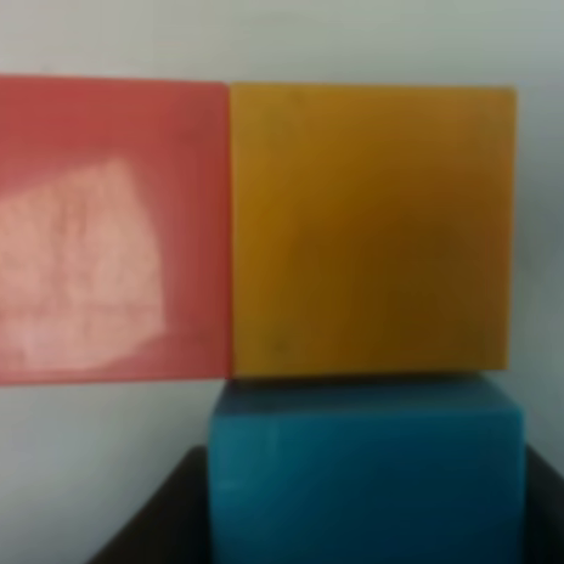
To fit around the orange cube located at column 371, row 226, the fingers should spread 4 centimetres.
From the lens, the cyan-blue cube located at column 365, row 486 is about 10 centimetres away.
Relative to the camera, the matte red cube located at column 79, row 231 sits at a depth of 10 centimetres.
